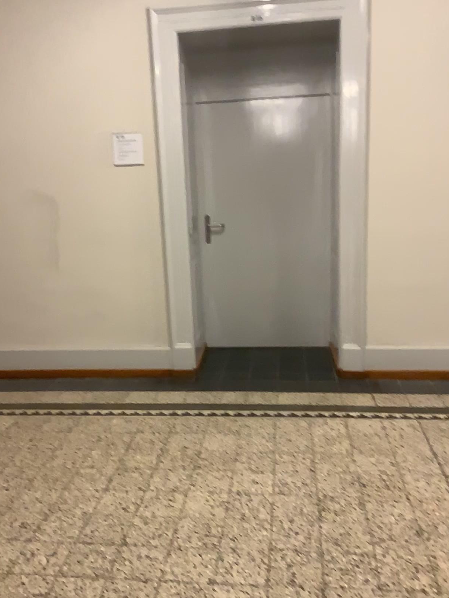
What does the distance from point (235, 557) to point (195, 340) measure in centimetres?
215

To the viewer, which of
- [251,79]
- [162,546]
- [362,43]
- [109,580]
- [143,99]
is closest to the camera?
[109,580]

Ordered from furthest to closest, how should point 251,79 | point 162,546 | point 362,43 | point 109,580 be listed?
point 251,79
point 362,43
point 162,546
point 109,580

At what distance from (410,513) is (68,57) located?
134 inches

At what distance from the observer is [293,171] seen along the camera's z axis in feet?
15.0

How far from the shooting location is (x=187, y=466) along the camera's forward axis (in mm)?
3043

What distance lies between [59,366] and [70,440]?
1.16m

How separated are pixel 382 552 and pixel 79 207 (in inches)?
115

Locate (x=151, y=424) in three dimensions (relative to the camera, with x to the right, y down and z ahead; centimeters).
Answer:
(-44, 75, 355)

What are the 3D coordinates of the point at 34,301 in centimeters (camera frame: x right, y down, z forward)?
(-140, 2, 434)

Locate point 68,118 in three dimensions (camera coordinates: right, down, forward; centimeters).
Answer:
(-108, -124, 400)

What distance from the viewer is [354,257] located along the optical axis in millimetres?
3982

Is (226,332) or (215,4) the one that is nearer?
(215,4)

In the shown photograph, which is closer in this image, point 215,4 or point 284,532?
point 284,532

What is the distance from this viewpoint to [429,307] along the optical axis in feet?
13.3

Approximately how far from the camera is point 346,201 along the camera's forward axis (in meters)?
3.91

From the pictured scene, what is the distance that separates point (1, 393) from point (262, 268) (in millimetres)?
2174

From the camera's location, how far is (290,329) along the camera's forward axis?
4.86 meters

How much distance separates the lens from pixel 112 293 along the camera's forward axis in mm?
4266

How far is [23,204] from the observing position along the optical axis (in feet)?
13.7

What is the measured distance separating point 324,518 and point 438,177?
234 cm

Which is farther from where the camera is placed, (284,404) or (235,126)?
(235,126)

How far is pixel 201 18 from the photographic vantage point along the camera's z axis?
3715 mm
